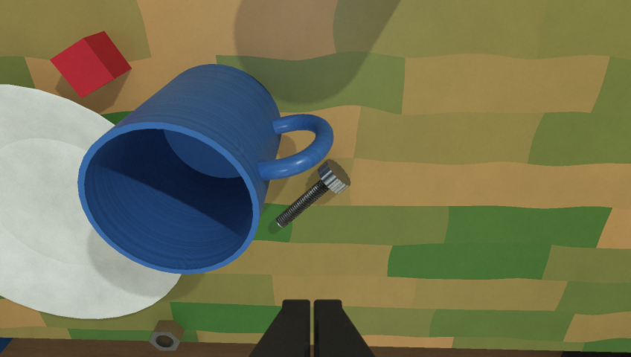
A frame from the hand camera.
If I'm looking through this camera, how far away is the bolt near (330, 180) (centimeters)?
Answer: 26.8
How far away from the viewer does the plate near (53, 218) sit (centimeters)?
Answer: 31.4
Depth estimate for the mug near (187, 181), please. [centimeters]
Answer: 27.3
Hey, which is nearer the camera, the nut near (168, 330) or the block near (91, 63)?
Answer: block
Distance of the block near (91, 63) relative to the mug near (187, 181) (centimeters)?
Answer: 9.1
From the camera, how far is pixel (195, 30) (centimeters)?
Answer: 24.5
